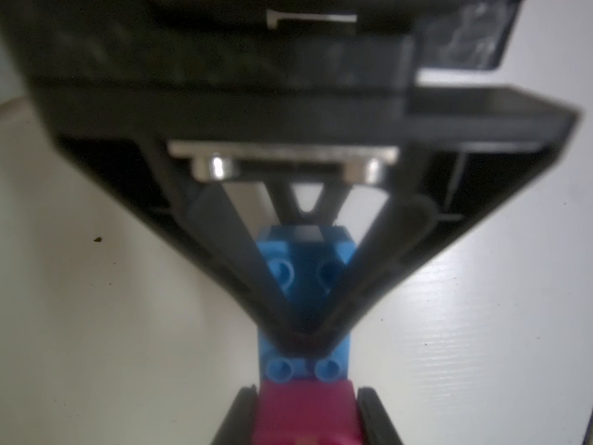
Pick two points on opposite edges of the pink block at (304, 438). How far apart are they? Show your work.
Real size: about 2.9 cm
Endpoints: (252, 438), (361, 438)
Size in pixels = 361 - 252 = 109 px
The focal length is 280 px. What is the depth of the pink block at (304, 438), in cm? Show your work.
Distance from the camera = focal length * real size / size in pixels = 280 * 2.9 / 109 = 7.4 cm
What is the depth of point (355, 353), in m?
0.184
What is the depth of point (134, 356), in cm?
17.8
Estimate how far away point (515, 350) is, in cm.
18.9
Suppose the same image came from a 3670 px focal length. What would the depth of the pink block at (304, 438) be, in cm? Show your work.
Distance from the camera = focal length * real size / size in pixels = 3670 * 2.9 / 109 = 97.6 cm
